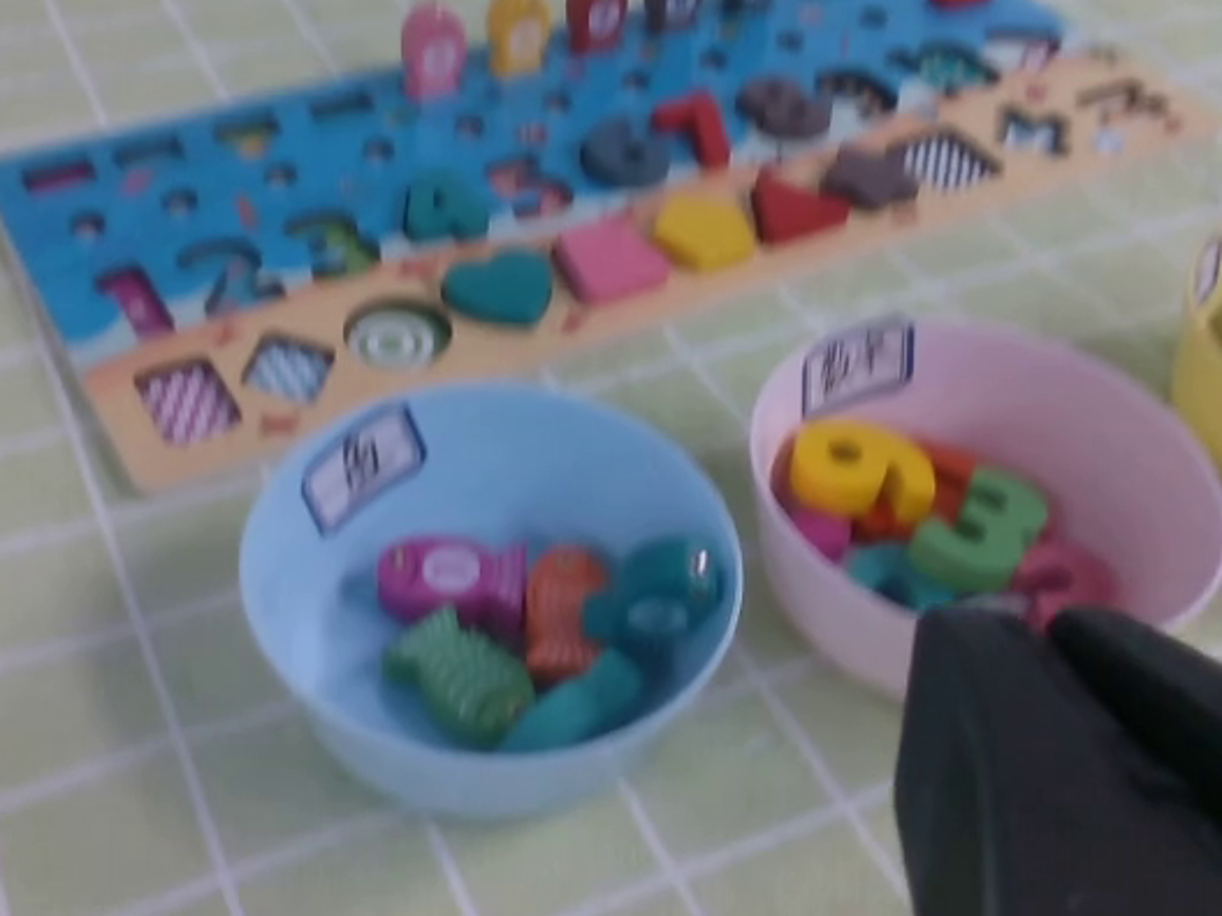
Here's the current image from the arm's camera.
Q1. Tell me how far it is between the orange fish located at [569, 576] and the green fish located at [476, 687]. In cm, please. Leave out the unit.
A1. 4.3

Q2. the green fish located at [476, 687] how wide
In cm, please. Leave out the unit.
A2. 2.4

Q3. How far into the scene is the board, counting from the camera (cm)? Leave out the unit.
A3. 46.5

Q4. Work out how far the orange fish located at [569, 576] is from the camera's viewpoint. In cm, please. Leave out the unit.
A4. 37.0

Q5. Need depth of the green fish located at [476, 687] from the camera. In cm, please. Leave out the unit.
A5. 34.4

